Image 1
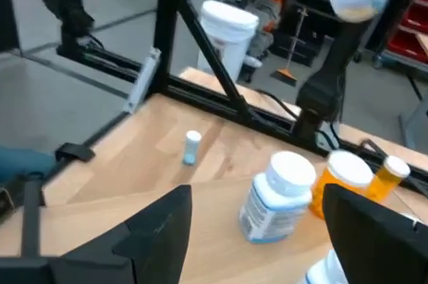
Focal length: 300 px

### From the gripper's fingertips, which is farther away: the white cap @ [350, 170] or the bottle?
white cap

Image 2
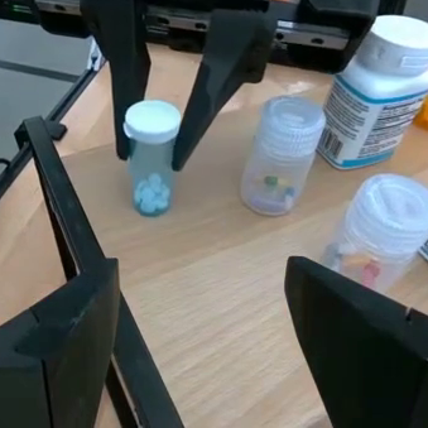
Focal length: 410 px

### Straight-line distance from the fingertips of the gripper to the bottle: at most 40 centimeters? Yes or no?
yes

